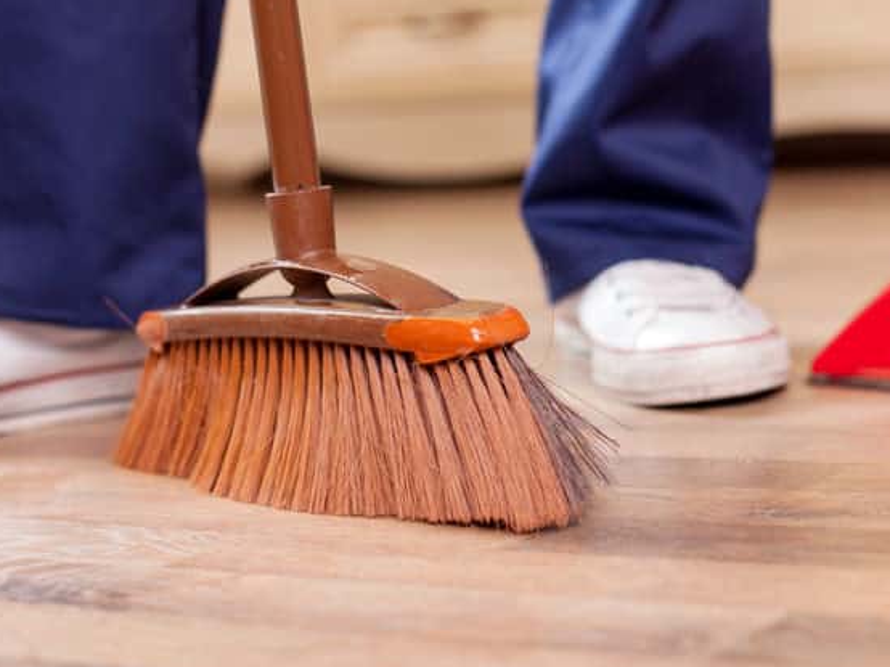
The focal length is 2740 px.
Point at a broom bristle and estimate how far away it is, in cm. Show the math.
Position in the image: (365, 434)
Edge pixels: (134, 405), (606, 458)
Apparent size = sqrt((606 - 134)^2 + (458 - 405)^2) = 475 px
True size: about 22.3 cm
Depth = focal length * true size / apparent size = 2740 * 22.3 / 475 = 128.6 cm
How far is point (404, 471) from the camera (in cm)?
127.7
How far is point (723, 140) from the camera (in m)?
1.65
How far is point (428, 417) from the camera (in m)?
1.26
